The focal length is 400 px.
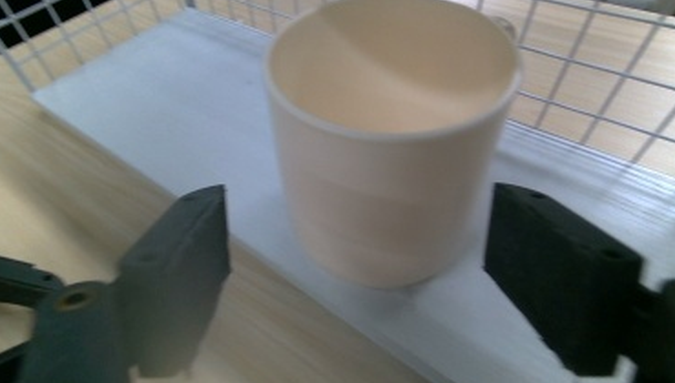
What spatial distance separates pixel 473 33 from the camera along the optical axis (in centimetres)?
14.6

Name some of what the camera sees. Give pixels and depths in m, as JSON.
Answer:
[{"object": "cup", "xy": [389, 139], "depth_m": 0.107}]

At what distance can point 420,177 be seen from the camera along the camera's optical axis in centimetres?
12.0

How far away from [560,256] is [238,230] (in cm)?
14.9

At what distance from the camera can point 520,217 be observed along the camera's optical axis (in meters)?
0.090

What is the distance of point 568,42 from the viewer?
0.320 meters

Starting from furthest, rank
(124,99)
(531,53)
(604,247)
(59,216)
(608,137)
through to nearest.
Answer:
(531,53) > (124,99) > (608,137) > (59,216) > (604,247)

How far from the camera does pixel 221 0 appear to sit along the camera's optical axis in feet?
1.268

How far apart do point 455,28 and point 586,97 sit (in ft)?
0.582

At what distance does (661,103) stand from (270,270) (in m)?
0.276

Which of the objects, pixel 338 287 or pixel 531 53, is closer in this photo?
pixel 338 287

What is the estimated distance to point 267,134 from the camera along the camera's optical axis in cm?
24.1

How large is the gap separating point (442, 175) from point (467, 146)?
13mm

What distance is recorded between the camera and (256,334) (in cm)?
17.8

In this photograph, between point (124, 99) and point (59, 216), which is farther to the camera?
point (124, 99)

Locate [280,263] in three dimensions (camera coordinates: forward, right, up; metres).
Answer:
(0.183, -0.027, -0.033)

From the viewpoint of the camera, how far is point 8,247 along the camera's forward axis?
0.212 m

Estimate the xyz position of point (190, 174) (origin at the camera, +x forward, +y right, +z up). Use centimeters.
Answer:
(22.0, -8.3, 1.0)
